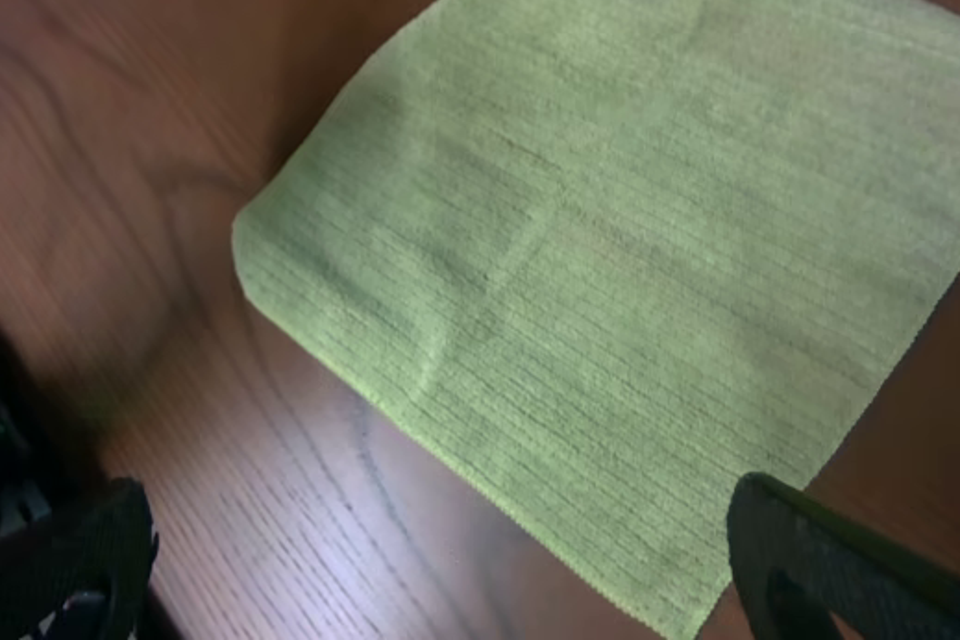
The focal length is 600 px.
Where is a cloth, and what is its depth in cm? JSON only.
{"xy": [657, 252], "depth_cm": 28.2}
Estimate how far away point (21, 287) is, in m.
0.420
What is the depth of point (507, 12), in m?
0.338
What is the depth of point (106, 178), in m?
0.415
